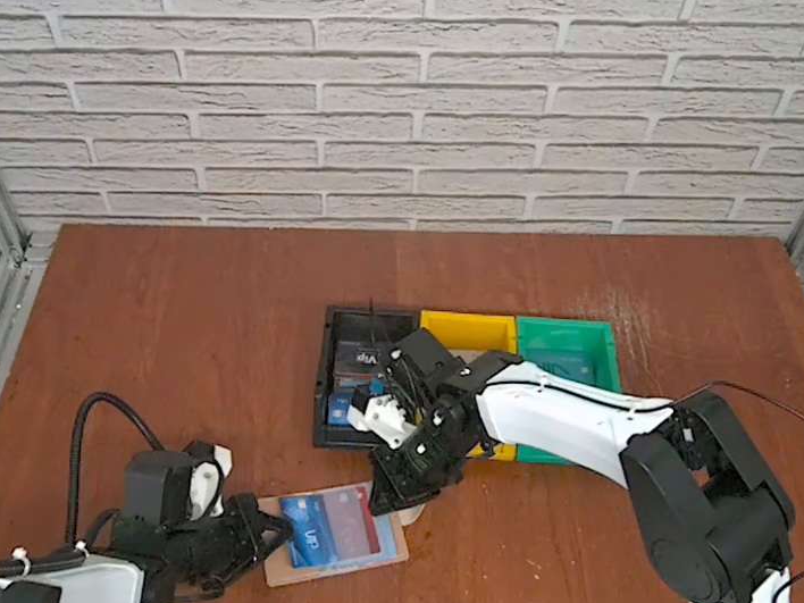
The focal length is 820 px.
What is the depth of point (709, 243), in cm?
127.2
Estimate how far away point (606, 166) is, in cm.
119.2
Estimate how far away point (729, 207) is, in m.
1.253
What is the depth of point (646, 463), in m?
0.560
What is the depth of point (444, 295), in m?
1.191
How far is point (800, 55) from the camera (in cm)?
106.1
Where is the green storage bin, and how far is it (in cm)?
(578, 348), 118.6 cm
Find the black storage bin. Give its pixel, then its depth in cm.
(353, 341), 109.6 cm
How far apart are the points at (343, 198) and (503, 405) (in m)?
0.603
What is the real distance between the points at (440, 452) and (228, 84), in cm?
56.9
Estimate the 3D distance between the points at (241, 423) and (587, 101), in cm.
62.5
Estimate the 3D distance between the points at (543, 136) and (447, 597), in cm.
63.8
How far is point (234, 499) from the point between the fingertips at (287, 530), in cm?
11.3
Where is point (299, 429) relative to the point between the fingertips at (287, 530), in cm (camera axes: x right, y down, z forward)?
0.3, -9.9, 11.0
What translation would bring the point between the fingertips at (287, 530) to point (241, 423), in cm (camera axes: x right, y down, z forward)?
-7.1, -10.7, 11.8
